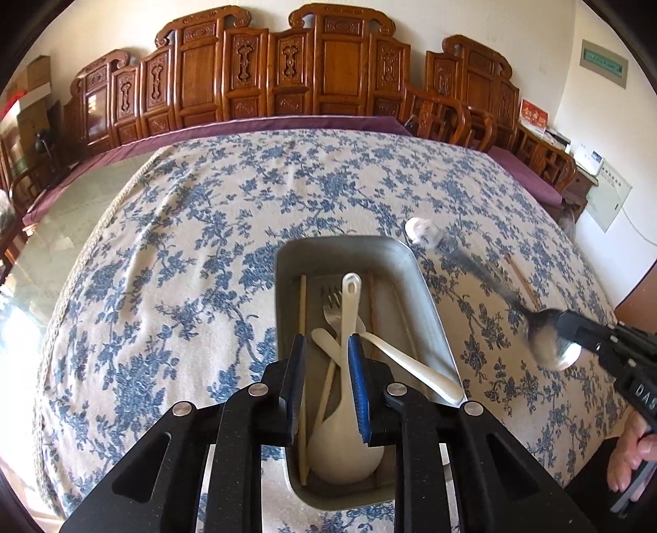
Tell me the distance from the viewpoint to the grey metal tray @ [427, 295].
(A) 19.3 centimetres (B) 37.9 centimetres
A
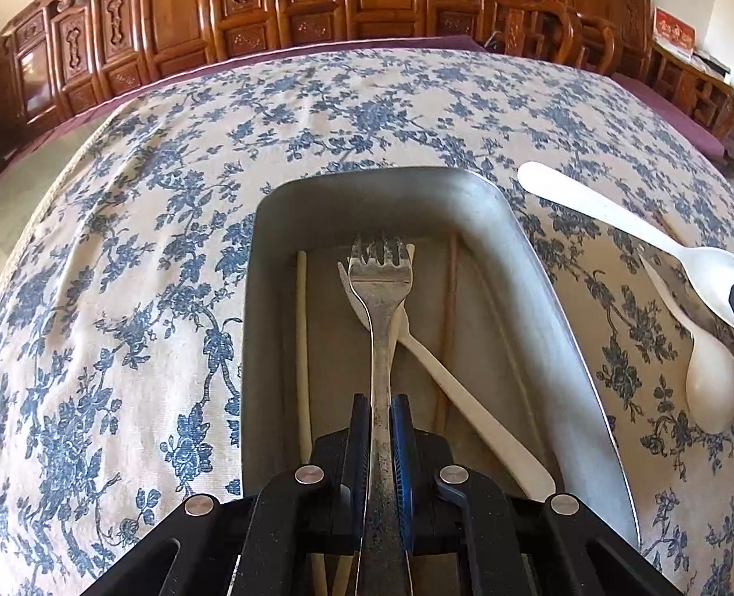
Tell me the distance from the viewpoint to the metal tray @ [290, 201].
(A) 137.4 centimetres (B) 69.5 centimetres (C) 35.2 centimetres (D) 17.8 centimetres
D
